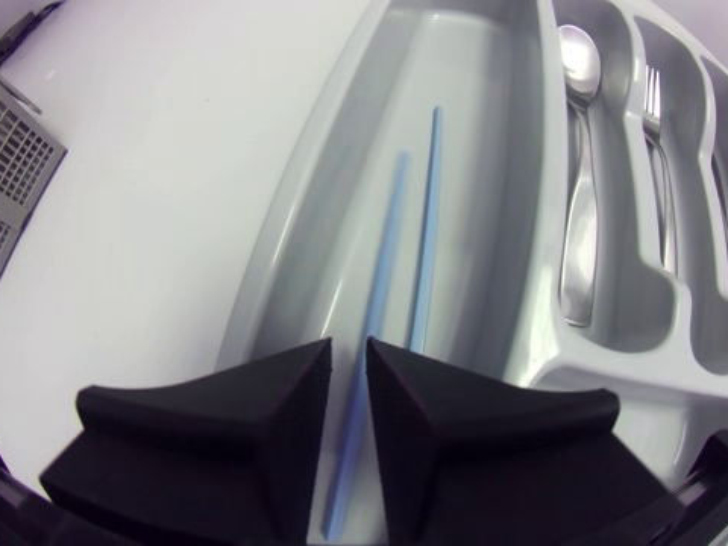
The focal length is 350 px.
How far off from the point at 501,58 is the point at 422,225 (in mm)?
136

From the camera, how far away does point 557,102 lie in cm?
10.6

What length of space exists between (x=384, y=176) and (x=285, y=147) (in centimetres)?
5.7

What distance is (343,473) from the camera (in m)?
0.122

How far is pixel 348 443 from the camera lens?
0.125 metres

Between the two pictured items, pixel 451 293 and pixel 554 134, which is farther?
pixel 451 293

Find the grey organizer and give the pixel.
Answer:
(490, 181)

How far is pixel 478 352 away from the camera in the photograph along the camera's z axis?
12.1cm

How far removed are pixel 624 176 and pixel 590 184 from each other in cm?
2.0

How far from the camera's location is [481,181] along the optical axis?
154 millimetres

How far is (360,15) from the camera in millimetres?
205

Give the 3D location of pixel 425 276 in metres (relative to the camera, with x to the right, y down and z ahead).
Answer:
(0.026, 0.002, 0.142)

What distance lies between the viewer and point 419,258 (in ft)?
0.477

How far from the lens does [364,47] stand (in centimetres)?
11.9

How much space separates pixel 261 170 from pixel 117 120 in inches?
6.11

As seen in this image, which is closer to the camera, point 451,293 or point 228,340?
point 228,340

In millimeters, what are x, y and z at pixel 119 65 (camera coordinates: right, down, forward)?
(-238, -199, 226)

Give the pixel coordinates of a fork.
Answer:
[654, 137]

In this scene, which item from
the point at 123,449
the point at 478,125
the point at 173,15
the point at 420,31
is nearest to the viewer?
the point at 123,449
